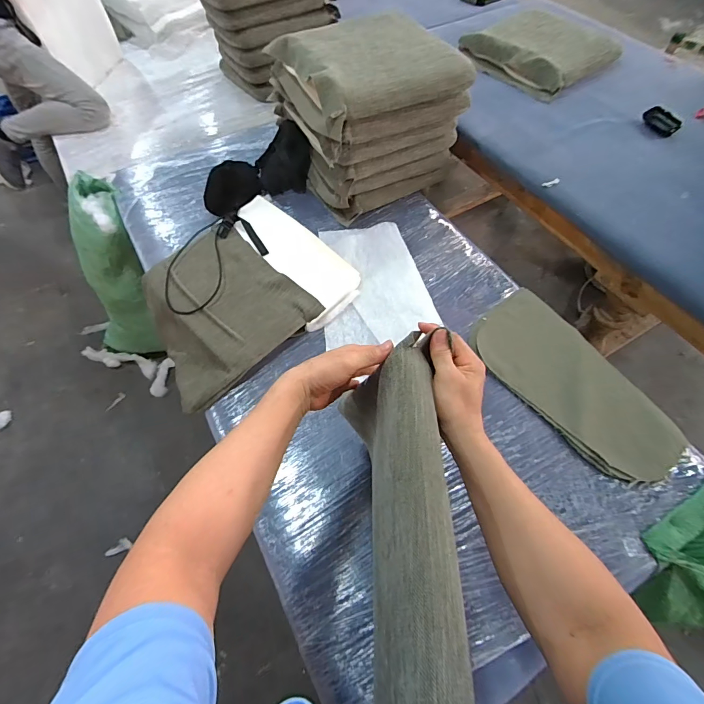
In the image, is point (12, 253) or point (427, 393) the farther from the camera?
point (12, 253)

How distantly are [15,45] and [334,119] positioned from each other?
136.7cm

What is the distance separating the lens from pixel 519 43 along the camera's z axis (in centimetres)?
143.7

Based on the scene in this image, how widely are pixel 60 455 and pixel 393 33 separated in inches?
74.42

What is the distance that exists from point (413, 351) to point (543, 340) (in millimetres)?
603

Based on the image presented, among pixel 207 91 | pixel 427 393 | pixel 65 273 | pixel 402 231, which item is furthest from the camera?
pixel 65 273

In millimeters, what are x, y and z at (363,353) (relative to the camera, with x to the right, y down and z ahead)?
(14, 2, 477)

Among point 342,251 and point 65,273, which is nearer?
point 342,251

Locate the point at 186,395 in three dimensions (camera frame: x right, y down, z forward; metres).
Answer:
(-0.396, 0.103, 0.915)

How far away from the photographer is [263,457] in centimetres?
42.4

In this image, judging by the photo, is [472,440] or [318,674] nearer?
[472,440]

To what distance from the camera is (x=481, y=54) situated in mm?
1435

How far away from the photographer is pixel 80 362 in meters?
1.674

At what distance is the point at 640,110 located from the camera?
1245 millimetres

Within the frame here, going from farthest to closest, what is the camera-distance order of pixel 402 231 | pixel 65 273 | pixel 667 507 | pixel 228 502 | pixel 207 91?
1. pixel 65 273
2. pixel 207 91
3. pixel 402 231
4. pixel 667 507
5. pixel 228 502

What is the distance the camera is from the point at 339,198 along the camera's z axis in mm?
1139

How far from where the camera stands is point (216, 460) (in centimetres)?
39.7

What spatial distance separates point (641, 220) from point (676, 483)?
741mm

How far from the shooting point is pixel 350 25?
1094 millimetres

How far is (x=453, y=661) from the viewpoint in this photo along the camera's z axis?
30.3 cm

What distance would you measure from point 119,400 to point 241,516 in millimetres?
1518

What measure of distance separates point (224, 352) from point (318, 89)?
656mm

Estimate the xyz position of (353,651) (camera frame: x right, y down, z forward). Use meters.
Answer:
(0.002, 0.516, 0.658)
